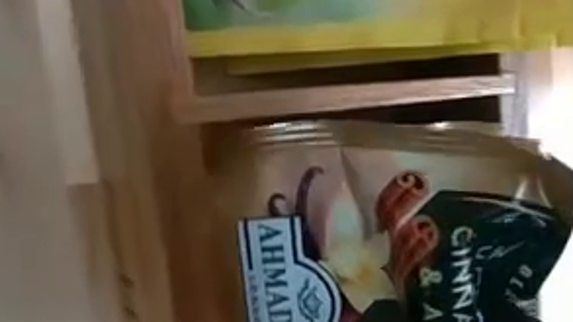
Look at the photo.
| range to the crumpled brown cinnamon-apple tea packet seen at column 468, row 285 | 94 mm |
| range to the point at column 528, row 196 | 95 mm |
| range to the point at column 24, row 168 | 136 mm |
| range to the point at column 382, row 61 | 113 mm |
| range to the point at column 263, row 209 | 109 mm |
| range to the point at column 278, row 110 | 108 mm |
